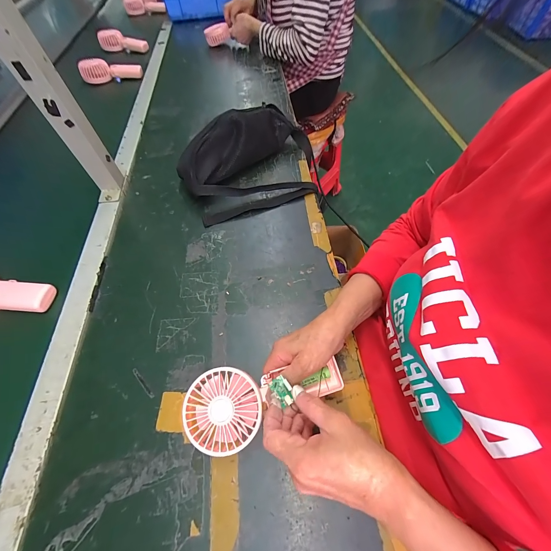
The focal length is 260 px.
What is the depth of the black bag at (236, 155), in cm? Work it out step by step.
Opposite edges: (180, 178), (309, 141)
Physical span ≈ 27.5 cm
Span in pixels = sqrt((309 - 180)^2 + (178 - 141)^2) = 134 px
Depth = focal length * physical span / span in pixels = 260 * 27.5 / 134 = 53.4 cm
